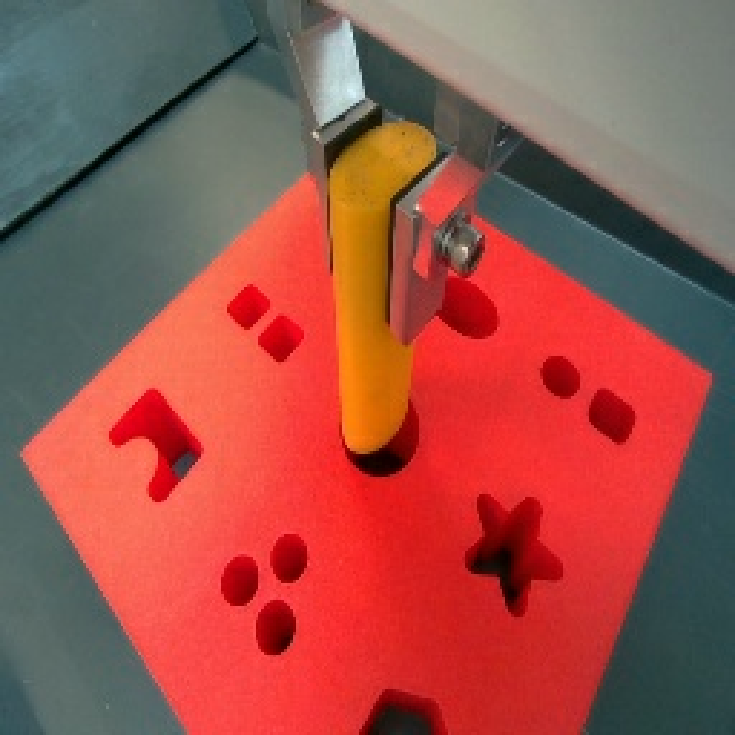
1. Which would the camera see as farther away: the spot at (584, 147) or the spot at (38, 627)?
spot at (38, 627)
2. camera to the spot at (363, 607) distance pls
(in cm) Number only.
17.0
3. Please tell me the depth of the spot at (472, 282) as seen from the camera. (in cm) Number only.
23.8
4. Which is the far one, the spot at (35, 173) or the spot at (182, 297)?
spot at (35, 173)
